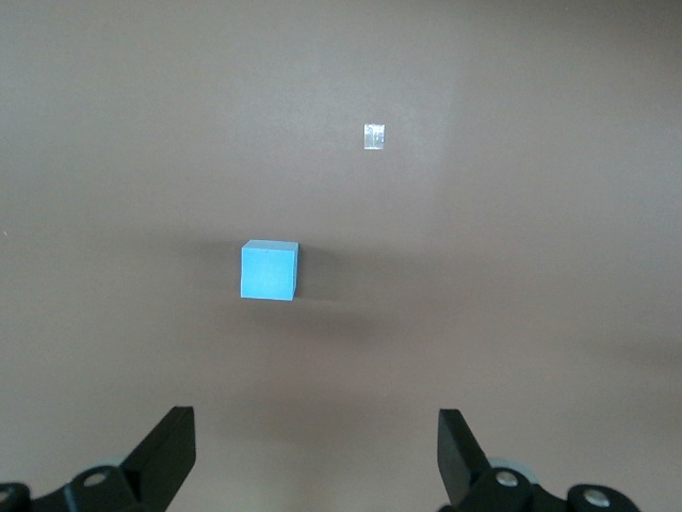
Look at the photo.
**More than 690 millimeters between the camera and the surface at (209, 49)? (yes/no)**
No

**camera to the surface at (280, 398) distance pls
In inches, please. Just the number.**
23.0

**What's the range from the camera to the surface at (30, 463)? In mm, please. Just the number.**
594

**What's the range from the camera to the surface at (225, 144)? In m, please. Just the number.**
0.505

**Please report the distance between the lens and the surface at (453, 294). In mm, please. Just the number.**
559

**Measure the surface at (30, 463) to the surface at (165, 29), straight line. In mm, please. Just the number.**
624

